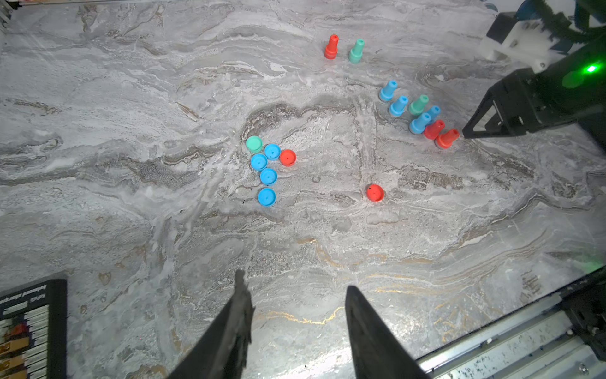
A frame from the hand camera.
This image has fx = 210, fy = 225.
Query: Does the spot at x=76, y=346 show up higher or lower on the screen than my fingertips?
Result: Lower
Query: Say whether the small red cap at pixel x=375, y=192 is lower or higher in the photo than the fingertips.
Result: Higher
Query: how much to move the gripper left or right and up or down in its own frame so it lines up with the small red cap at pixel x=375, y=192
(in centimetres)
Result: Right 12 centimetres, down 9 centimetres
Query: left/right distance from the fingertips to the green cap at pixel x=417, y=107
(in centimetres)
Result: Right 22 centimetres
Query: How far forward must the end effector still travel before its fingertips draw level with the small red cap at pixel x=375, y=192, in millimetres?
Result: 234 millimetres
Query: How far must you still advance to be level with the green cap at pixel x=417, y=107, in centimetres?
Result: 35 centimetres
